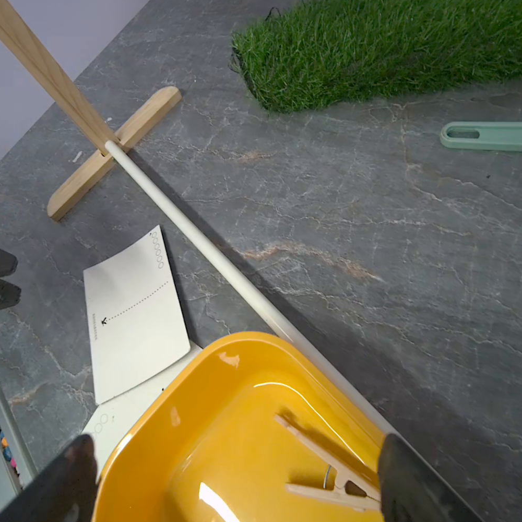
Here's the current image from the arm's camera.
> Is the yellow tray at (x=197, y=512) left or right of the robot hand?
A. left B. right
A.
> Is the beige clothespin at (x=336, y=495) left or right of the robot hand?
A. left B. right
B.
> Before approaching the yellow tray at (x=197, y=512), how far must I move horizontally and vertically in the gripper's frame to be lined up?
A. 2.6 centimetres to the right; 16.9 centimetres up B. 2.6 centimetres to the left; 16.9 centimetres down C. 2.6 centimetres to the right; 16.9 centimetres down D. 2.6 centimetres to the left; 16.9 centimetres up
B.
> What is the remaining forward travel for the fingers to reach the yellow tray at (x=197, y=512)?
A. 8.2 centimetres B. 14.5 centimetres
A.
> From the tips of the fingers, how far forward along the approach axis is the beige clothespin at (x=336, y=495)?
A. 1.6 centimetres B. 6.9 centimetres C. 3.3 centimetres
B.
